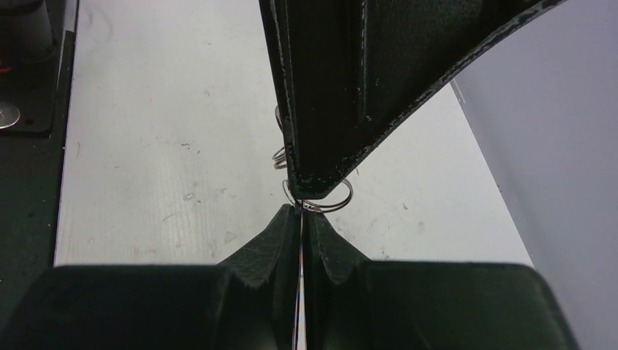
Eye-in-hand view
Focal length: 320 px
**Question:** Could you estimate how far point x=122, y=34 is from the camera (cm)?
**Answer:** 37 cm

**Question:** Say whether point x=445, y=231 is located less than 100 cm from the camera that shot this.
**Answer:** yep

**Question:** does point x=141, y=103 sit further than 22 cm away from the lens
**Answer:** yep

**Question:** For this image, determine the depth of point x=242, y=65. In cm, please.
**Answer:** 44 cm

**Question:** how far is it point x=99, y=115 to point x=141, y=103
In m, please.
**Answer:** 0.04 m

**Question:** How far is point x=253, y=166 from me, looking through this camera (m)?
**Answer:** 0.38 m

